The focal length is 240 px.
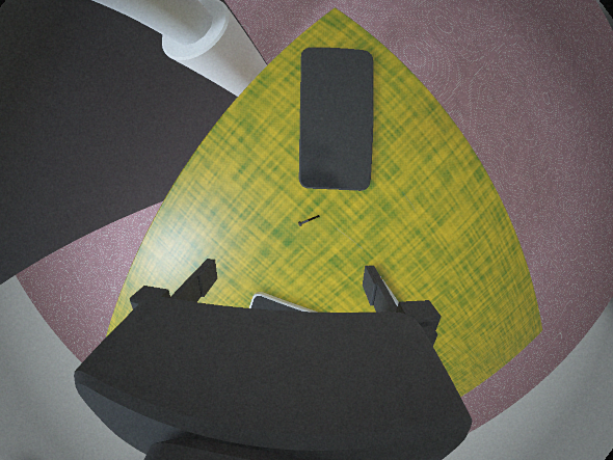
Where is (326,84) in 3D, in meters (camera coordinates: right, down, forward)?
(0.021, -0.147, 0.206)

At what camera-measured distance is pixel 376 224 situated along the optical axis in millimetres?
259

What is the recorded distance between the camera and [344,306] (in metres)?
0.297

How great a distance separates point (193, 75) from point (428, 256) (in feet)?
2.542

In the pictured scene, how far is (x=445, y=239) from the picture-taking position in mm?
259

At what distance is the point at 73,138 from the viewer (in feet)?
1.039

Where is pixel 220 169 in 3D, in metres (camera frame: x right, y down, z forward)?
(-0.097, -0.068, 0.248)

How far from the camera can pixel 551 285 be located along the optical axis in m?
1.208

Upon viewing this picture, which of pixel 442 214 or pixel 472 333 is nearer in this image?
pixel 442 214

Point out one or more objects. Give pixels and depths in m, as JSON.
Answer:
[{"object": "bolt", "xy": [301, 222], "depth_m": 0.259}, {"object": "phone", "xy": [336, 118], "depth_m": 0.217}]

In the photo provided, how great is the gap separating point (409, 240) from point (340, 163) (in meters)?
0.124

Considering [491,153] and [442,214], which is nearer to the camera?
[442,214]

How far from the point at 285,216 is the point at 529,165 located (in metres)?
1.621

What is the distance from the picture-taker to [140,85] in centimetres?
40.8

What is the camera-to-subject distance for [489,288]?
0.917 feet

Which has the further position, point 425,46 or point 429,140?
point 425,46

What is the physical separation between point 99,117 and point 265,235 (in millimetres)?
528

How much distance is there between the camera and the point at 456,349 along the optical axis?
0.322 metres
